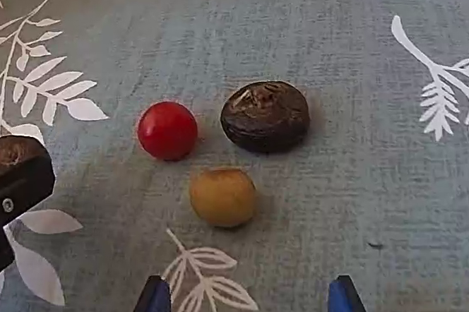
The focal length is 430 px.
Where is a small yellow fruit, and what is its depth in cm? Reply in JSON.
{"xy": [223, 198], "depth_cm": 17.3}
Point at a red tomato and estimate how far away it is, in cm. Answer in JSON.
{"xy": [167, 130], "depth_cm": 20.5}
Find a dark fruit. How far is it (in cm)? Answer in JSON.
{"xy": [265, 115], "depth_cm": 19.6}
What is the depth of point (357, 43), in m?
0.247
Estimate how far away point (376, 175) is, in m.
0.184
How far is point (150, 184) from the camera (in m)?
0.210
